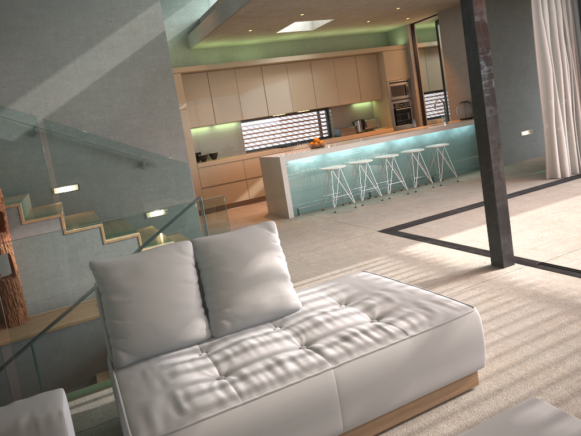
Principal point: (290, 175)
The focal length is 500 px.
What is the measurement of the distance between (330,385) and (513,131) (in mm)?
8214

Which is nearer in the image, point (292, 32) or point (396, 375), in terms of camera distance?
point (396, 375)

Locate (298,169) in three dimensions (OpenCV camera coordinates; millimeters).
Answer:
(122, -95, 7447)

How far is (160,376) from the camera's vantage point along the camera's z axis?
212cm

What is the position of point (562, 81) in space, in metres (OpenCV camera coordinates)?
(3.75, -1.30, 6.91)

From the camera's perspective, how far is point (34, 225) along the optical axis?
4590 mm

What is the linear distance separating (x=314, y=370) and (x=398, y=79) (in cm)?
915

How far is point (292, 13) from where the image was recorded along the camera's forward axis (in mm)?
7523

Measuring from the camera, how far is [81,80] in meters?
6.01

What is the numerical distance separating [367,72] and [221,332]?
864 cm

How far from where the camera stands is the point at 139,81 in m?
6.30

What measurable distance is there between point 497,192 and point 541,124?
6423mm

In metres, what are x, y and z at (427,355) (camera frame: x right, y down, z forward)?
(0.59, 0.78, 2.18)

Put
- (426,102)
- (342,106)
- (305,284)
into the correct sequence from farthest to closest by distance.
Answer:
(426,102)
(342,106)
(305,284)

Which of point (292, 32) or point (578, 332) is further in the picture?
point (292, 32)

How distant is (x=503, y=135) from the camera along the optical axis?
29.3ft

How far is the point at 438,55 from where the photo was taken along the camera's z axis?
36.5 feet

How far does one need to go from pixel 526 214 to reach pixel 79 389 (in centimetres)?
463

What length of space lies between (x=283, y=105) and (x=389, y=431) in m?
7.86

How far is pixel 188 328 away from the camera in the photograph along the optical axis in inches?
94.0

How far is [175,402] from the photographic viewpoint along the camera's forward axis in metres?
1.89

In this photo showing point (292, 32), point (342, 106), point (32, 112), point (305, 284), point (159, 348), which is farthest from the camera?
point (342, 106)

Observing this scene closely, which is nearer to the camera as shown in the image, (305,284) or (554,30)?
(305,284)
